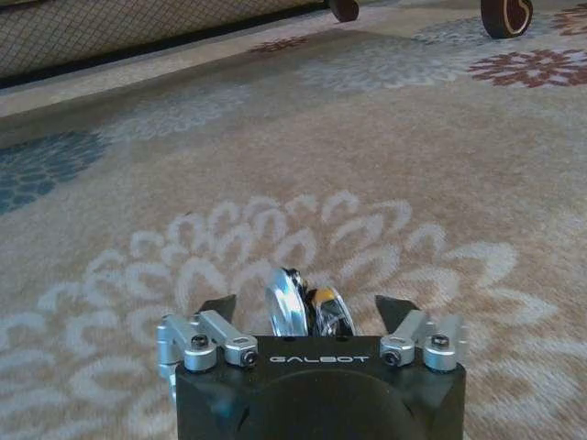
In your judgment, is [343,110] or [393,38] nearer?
[343,110]

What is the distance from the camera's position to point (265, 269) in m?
0.307

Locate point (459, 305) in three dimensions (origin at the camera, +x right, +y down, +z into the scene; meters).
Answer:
(0.116, 0.057, 0.243)

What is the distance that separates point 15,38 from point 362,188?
162.5 cm

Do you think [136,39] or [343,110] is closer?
[343,110]

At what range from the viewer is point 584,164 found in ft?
1.139

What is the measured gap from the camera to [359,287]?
0.894 feet

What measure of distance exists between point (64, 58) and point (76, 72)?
72mm

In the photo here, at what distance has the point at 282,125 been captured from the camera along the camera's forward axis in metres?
0.575

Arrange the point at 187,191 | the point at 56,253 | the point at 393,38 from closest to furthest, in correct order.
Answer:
the point at 56,253, the point at 187,191, the point at 393,38

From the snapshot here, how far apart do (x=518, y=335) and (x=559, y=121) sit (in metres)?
0.335

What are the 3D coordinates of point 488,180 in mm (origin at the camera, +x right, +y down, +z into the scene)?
(198, -42, 354)

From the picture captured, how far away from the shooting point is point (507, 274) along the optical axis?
10.09 inches

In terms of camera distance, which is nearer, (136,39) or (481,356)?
(481,356)

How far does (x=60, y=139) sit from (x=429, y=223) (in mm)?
744

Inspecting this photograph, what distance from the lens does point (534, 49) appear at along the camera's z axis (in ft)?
2.179

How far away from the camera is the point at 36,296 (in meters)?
0.332

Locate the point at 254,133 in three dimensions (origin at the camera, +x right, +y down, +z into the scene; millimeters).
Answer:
(-54, -140, 565)

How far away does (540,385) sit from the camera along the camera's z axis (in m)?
0.192

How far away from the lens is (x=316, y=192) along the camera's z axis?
39.2 centimetres

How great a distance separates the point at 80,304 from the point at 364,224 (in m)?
0.264

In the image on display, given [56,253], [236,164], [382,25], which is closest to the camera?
[56,253]

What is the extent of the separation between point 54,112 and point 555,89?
1.100 m
